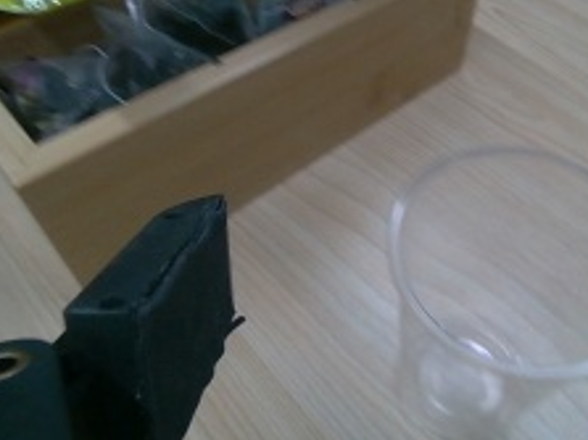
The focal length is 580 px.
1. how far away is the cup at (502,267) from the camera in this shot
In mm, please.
187 millimetres.
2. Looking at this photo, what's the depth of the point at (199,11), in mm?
241 millimetres.
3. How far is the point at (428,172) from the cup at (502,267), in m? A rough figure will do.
0.05 metres.
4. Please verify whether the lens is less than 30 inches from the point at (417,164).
Yes.
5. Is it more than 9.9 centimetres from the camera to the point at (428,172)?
Yes.
